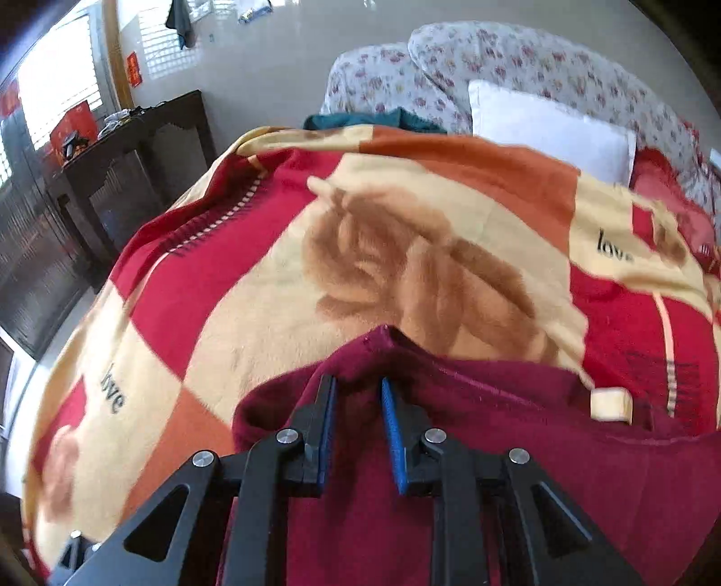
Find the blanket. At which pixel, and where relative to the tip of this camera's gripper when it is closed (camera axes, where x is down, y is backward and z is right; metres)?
(270,293), offset (-0.048, -0.040, -0.055)

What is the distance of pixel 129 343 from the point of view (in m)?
0.18

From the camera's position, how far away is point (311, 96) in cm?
84.9

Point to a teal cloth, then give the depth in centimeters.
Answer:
(379, 119), 53.4 centimeters

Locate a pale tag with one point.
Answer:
[610, 404]

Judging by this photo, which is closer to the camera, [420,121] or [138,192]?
[420,121]

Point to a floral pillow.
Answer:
(518, 68)

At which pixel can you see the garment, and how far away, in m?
(518, 421), 0.098 m

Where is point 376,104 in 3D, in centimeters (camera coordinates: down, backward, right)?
(-50.1, -53.6, 5.1)

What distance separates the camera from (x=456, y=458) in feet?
0.20

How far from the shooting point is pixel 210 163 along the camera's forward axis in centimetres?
131.7

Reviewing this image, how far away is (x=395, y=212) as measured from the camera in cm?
19.0

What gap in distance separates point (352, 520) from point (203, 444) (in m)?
0.10

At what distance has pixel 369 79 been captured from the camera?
0.51 meters

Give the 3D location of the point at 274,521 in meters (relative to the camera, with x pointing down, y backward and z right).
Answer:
(0.044, -0.044, -0.017)

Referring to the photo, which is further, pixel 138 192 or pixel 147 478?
pixel 138 192

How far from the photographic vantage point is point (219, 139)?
1186mm

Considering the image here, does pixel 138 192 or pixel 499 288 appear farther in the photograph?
pixel 138 192

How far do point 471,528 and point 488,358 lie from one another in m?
0.11

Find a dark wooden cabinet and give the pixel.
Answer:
[135,171]

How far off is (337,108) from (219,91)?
932 millimetres

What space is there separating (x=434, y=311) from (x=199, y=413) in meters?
0.15

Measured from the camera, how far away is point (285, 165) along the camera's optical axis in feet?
0.87
